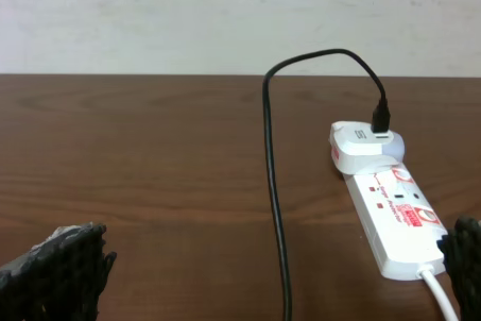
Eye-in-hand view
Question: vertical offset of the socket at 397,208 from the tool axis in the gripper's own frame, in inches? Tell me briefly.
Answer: Shift 5 in down.

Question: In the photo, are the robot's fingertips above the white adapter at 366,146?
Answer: No.

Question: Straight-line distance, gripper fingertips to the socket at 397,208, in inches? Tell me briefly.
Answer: The socket at 397,208 lies roughly 10 in from the fingertips.

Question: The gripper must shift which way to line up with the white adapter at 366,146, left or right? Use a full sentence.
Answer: Aligning the TCP with the white adapter at 366,146 requires a shift to the right.

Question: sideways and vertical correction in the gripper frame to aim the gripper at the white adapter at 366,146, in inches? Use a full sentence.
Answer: It's 4 in right and 3 in down in the gripper's frame.

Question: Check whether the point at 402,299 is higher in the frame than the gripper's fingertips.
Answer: No.

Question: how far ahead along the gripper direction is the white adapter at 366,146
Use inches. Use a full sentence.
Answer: Ignoring sideways offset, the white adapter at 366,146 is ahead of the fingertips along the gripper's axis by 9 in.

